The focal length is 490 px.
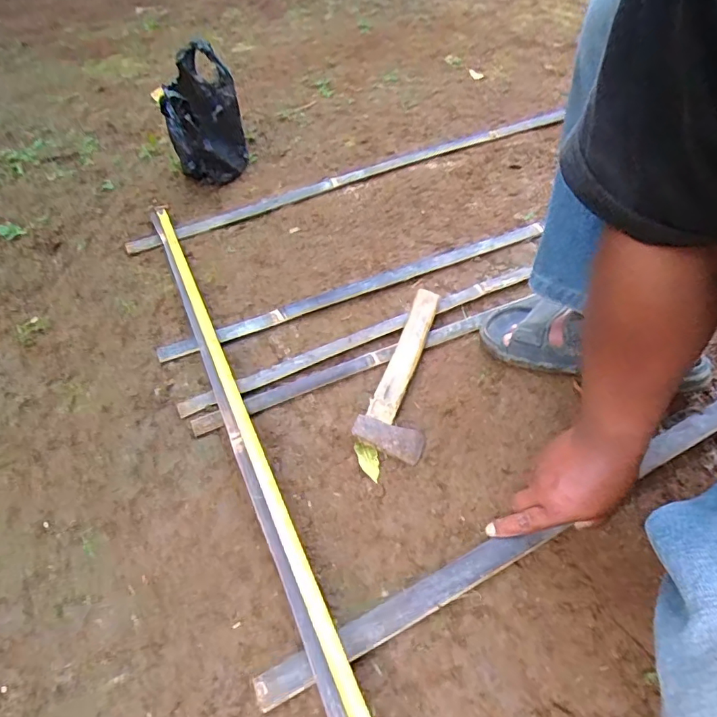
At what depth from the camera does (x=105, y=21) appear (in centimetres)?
213.8

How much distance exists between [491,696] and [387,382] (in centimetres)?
35.8

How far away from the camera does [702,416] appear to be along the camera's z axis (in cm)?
59.6

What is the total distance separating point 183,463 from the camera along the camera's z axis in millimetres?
618

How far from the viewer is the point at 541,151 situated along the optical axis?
43.16 inches

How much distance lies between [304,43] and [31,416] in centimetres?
151.1

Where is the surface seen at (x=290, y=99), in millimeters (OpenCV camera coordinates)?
(-187, -711, 1341)

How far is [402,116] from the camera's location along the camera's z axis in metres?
1.224

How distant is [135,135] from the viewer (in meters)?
1.278

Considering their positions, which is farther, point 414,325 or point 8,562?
point 414,325

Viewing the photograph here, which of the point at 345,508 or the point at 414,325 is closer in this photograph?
the point at 345,508

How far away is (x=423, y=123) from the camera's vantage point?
1.198 m

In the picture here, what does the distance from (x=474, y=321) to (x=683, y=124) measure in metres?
0.507

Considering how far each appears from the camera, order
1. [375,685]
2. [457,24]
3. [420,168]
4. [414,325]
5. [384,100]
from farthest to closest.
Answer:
[457,24] → [384,100] → [420,168] → [414,325] → [375,685]

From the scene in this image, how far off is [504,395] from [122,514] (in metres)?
0.509

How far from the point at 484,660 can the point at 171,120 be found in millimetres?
1023

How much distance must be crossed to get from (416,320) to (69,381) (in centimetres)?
51.8

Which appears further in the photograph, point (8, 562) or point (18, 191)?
point (18, 191)

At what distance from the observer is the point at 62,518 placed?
1.907ft

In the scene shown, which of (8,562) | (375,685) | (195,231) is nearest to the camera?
(375,685)

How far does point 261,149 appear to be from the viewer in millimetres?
1164

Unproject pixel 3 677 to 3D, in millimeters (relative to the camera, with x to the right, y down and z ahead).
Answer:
(-343, 308, 471)

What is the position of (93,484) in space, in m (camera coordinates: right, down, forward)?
(-0.331, 0.157, 0.609)
